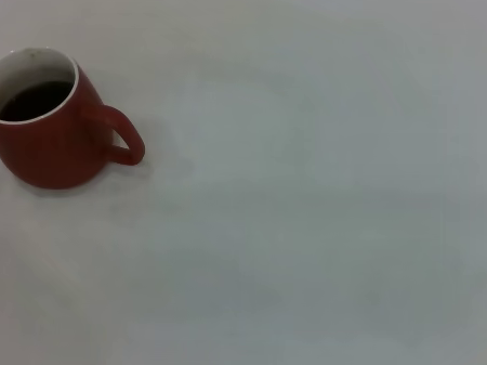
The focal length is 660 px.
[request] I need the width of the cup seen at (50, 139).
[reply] 4 inches
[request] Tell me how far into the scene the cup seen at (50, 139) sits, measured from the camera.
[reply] 20 inches
